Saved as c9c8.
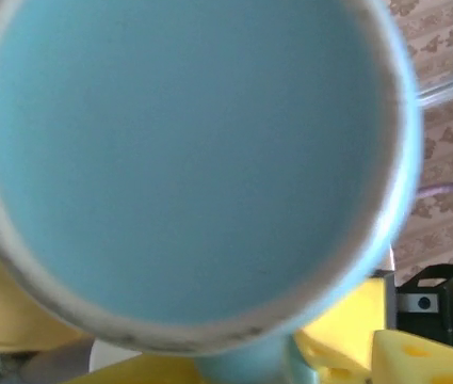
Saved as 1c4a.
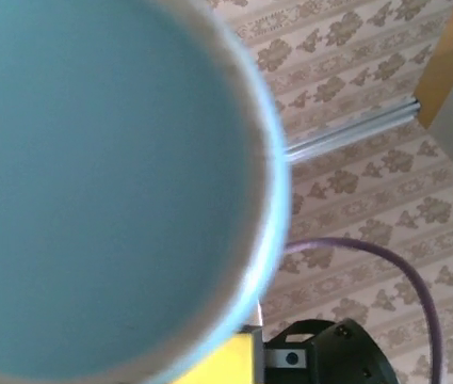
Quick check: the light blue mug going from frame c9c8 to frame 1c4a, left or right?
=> Left
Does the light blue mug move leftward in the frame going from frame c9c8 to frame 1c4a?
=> Yes
